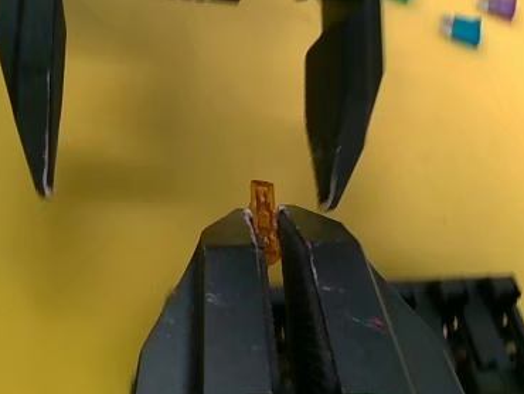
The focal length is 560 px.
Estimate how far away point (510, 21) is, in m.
0.289
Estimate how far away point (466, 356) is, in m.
0.136
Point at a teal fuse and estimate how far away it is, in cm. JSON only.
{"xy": [463, 30], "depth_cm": 26.4}
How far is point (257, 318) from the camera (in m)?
0.065
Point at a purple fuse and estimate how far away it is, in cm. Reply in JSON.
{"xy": [494, 3], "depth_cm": 28.9}
